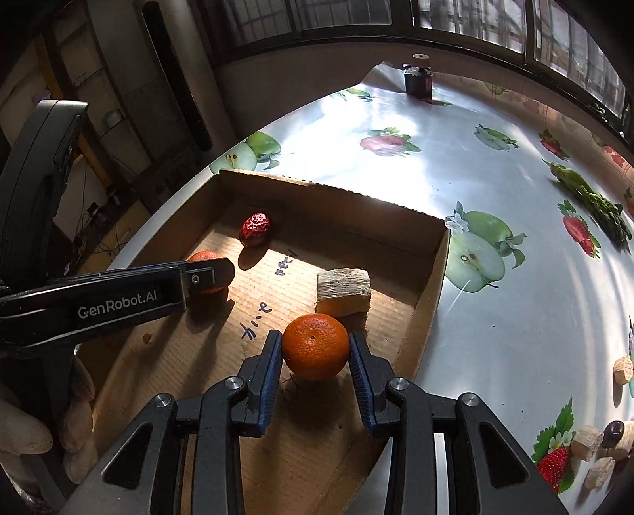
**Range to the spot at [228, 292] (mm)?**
~168 millimeters

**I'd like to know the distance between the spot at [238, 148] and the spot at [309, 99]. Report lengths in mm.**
~1283 millimeters

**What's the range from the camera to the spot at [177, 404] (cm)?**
~6.9 centimeters

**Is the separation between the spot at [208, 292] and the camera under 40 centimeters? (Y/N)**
Y

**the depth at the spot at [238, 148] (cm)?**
~25.2 centimeters

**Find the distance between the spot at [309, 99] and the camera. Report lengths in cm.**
~117.6 centimeters

